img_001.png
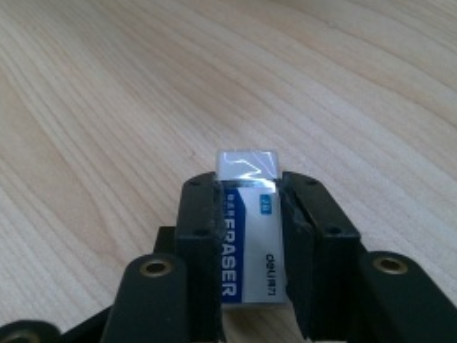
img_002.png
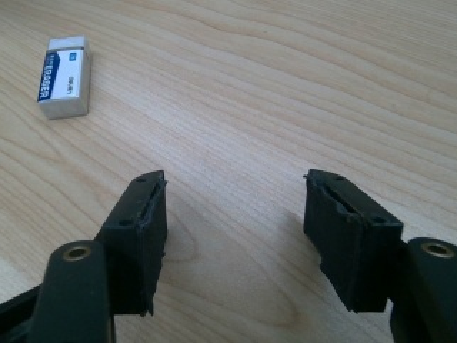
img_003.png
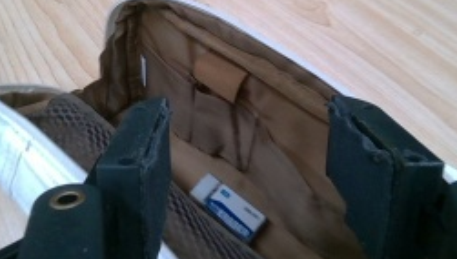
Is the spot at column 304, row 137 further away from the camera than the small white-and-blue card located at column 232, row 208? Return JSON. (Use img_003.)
{"answer": false}
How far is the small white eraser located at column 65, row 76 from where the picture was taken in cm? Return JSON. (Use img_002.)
{"answer_cm": 13.0}
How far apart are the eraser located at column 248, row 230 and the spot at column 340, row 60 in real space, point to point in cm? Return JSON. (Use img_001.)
{"answer_cm": 8.5}
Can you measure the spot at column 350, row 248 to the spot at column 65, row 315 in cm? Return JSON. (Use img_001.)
{"answer_cm": 7.8}
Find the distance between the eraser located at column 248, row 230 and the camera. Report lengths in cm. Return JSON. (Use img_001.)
{"answer_cm": 8.4}
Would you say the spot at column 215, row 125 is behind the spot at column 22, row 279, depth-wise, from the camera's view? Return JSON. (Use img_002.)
{"answer": true}
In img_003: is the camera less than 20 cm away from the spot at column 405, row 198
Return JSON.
{"answer": true}
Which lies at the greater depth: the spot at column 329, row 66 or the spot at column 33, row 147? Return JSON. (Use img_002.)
{"answer": "spot at column 329, row 66"}
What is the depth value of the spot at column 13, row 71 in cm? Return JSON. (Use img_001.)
{"answer_cm": 13.4}
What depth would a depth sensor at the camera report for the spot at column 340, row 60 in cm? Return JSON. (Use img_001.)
{"answer_cm": 14.0}
